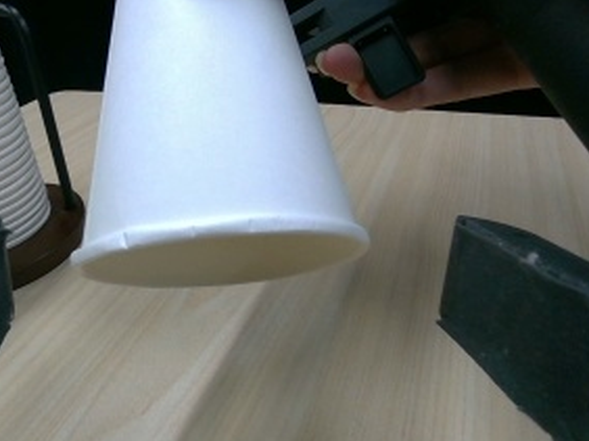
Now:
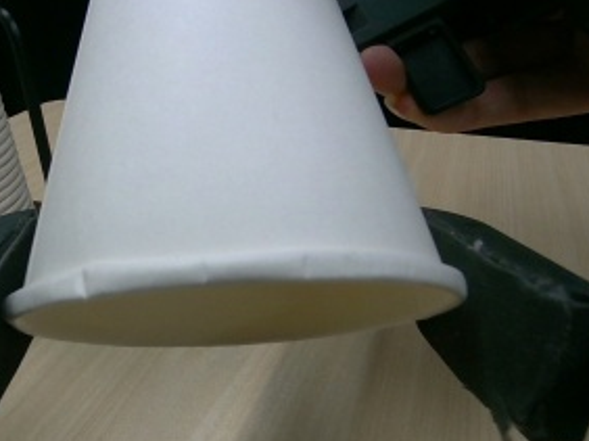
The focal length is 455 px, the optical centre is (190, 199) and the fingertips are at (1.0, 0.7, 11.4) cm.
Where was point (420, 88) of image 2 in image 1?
[375, 77]
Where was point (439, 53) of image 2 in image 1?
[390, 47]
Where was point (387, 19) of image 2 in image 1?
[348, 21]
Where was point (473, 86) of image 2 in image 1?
[416, 74]
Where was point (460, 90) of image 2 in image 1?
[407, 78]
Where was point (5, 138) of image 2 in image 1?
[17, 124]
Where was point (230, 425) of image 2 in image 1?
[221, 361]
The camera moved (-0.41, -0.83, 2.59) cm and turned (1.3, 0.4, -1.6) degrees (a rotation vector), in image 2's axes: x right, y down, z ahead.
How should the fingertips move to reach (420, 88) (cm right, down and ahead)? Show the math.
Match in image 1: (375, 77)
Lens distortion: small
Corrected for the turn = (375, 77) rotated by (-1.3, -0.4, 1.6) degrees = (373, 93)
Shift in x = 373 - 420 = -47 px
Pixels from centre = 373 - 190 = 183 px
Depth = (focal length · move right - pixels from centre · move ahead) / shift = (455 · (-0.41) - 183 · 2.59) / (-47) = (-186.55 - 473.97) / (-47) = -660.52 / (-47) = 14.1 cm
Right of the camera = (x - centre x) · depth / focal length = (420 - 190) · 14.1 / 455 = 7.1 cm
Down from the camera = (y - centre y) · depth / focal length = (88 - 199) · 14.1 / 455 = -3.4 cm
From the fingertips = (right, down, depth) - fingertips = (7.1, -3.4, 14.1) - (1.0, 0.7, 11.4) = (6.1, -4.1, 2.7) cm
Between the fingers? no
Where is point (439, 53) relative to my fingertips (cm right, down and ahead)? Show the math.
Match in image 1: (390, 47)
Lens distortion: small
Corrected for the turn = (390, 47) rotated by (-1.3, -0.4, 1.6) degrees = (389, 64)
Shift in x = 389 - 439 = -50 px
Pixels from centre = 389 - 190 = 199 px
Depth = (focal length · move right - pixels from centre · move ahead) / shift = (455 · (-0.41) - 199 · 2.59) / (-50) = (-186.55 - 515.41) / (-50) = -701.96 / (-50) = 14.0 cm
Right of the camera = (x - centre x) · depth / focal length = (439 - 190) · 14.0 / 455 = 7.7 cm
Down from the camera = (y - centre y) · depth / focal length = (53 - 199) · 14.0 / 455 = -4.5 cm
From the fingertips = (right, down, depth) - fingertips = (7.7, -4.5, 14.0) - (1.0, 0.7, 11.4) = (6.7, -5.2, 2.6) cm
Between the fingers? no
